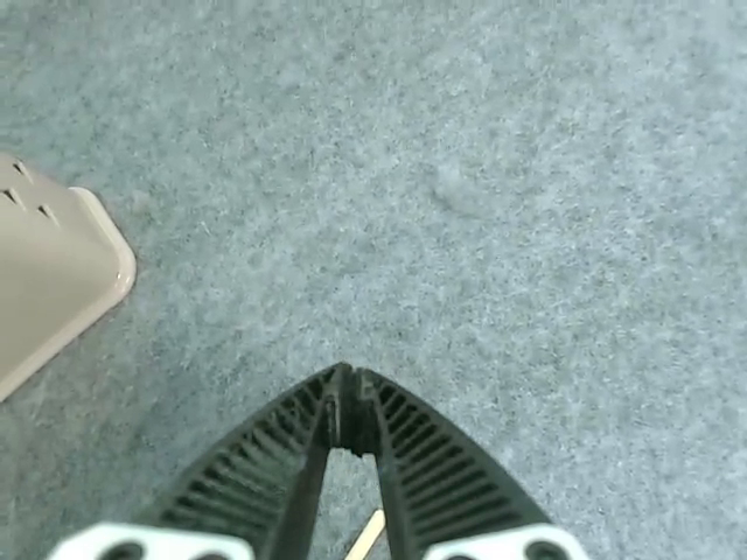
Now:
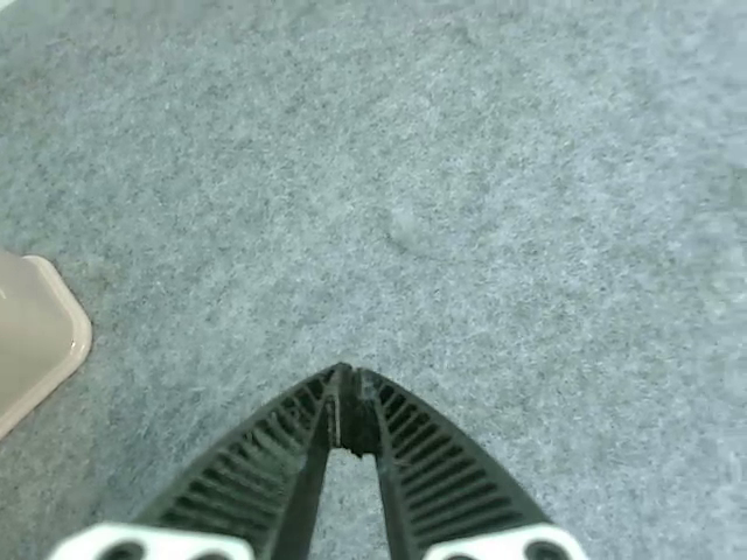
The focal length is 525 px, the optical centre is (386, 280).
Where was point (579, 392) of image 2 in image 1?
[611, 355]
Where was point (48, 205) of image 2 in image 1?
[92, 138]
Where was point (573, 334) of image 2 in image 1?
[611, 300]
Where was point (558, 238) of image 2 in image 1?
[604, 206]
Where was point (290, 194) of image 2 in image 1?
[336, 143]
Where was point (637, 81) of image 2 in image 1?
[696, 52]
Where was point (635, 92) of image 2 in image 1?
[692, 63]
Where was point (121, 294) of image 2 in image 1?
[165, 231]
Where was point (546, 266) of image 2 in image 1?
[590, 233]
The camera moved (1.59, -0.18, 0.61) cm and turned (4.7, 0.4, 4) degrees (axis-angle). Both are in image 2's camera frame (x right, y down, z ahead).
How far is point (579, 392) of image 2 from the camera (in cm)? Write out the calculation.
Match in image 1: (611, 355)
Lens distortion: small
With the camera's turn undone = (611, 355) rotated by (-4.7, -0.4, -4) degrees = (616, 383)
Disparity in x = 616 - 579 = 37 px
Pixels from centre = 616 - 386 = 230 px
Depth = (focal length * move right - pixels from centre * move ahead) / disparity = (525 * 1.59 - 230 * 0.61) / 37 = (834.75 - 140.3) / 37 = 694.45 / 37 = 18.8 cm
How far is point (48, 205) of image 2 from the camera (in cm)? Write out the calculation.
Match in image 1: (92, 138)
Lens distortion: small
With the camera's turn undone = (92, 138) rotated by (-4.7, -0.4, -4) degrees = (85, 203)
Disparity in x = 85 - 48 = 37 px
Pixels from centre = 85 - 386 = -301 px
Depth = (focal length * move right - pixels from centre * move ahead) / disparity = (525 * 1.59 - (-301) * 0.61) / 37 = (834.75 - (-183.61)) / 37 = 1018.36 / 37 = 27.5 cm
